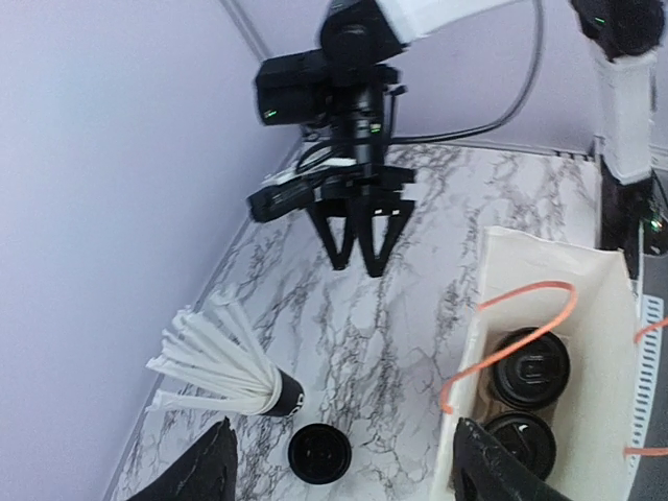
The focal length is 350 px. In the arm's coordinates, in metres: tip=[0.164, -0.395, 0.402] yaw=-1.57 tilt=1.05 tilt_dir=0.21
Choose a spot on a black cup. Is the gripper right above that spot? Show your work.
Black cup: pixel (529, 380)
Going straight down, the gripper lands at: (450, 450)
Gap right in the picture ≈ 0.097 m
Gap up in the picture ≈ 0.056 m
Picture right, in the arm's axes = (cos(yaw), sin(yaw)) = (cos(-1.57), sin(-1.57)) = (0.001, -1.000)
Picture up, in the arm's axes = (-sin(yaw), cos(yaw)) = (1.000, 0.001)
Move = gap right * picture right + gap up * picture up = 0.097 * (0.001, -1.000) + 0.056 * (1.000, 0.001) = (0.056, -0.097) m
Target = tip + move = (0.164, -0.395) + (0.056, -0.097) = (0.220, -0.492) m
Length of the move = sqrt(0.056^2 + (-0.097)^2) = 0.112 m
Lined up (within 0.02 m)? 0.112 >= 0.02, so no
